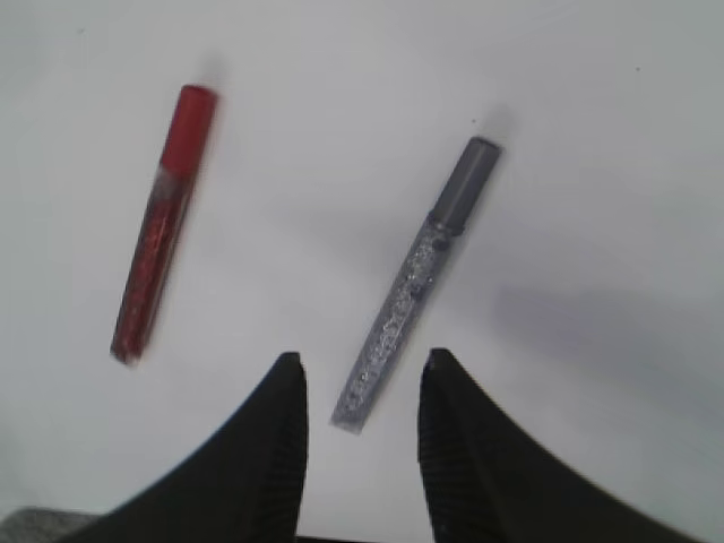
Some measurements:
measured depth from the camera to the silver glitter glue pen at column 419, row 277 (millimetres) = 199
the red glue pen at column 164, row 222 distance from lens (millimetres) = 226
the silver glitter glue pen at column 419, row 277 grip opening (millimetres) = 14
